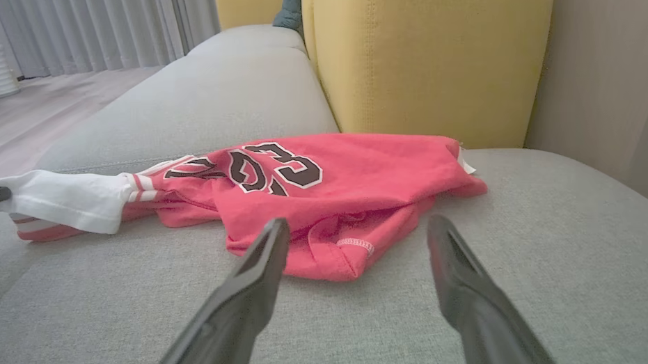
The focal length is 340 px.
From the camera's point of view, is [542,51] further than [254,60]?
No

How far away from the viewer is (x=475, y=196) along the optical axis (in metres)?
0.333

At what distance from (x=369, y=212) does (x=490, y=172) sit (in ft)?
0.612

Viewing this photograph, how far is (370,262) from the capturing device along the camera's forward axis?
0.811 ft

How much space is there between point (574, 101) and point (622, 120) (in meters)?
0.089

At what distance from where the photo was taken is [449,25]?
18.78 inches

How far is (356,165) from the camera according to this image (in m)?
0.317

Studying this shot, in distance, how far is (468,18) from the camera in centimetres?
47.4

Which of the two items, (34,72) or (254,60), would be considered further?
(34,72)

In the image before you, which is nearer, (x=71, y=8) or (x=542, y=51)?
(x=542, y=51)

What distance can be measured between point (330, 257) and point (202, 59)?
1.265m

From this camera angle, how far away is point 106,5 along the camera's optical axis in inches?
129.91

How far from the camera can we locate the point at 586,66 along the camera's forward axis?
47.1 centimetres

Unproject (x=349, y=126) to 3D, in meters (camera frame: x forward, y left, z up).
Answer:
(0.630, -0.048, 0.101)

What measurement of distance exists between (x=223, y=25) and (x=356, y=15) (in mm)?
2478

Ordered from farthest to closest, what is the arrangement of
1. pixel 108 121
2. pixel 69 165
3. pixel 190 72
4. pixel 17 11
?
pixel 17 11
pixel 190 72
pixel 108 121
pixel 69 165

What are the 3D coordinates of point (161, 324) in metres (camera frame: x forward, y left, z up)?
(0.221, 0.103, -0.091)

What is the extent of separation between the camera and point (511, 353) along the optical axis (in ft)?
0.199

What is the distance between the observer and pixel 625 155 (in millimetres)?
420

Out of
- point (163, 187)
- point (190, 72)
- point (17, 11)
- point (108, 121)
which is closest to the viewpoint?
point (163, 187)

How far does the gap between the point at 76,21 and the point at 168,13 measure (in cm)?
84.4

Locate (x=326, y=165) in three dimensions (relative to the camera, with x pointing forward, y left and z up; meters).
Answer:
(0.319, -0.002, 0.015)

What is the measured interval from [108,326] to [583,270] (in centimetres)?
33.1
